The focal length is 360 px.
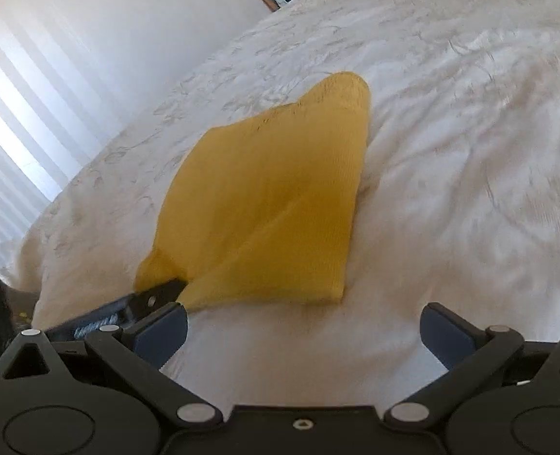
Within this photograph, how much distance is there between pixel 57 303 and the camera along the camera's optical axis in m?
0.383

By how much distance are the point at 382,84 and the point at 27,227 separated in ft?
4.944

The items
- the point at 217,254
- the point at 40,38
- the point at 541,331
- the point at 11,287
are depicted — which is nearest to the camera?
the point at 541,331

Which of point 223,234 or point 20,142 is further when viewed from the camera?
point 20,142

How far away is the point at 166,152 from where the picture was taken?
50.3cm

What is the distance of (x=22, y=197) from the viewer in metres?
1.177

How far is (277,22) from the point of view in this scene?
0.744 m

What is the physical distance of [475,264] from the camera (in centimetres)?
15.4

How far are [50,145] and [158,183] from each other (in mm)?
1040

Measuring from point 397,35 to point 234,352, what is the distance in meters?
0.371

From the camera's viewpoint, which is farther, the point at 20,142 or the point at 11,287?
the point at 20,142

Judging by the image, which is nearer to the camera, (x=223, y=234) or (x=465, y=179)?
(x=465, y=179)

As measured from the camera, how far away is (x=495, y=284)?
141 mm

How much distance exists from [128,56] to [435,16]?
3.973 ft

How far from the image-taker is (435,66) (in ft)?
0.912

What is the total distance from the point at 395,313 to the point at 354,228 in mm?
66

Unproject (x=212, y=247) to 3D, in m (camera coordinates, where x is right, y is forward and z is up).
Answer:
(-0.050, 0.263, -0.015)

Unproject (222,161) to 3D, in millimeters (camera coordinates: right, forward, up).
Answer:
(-58, 354, 65)

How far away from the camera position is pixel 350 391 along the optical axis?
0.149 metres

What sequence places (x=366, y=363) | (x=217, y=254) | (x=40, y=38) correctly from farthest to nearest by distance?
1. (x=40, y=38)
2. (x=217, y=254)
3. (x=366, y=363)

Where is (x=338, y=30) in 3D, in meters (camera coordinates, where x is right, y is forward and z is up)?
(0.084, 0.481, 0.297)

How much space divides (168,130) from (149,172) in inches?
4.55

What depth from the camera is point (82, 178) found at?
67.8cm
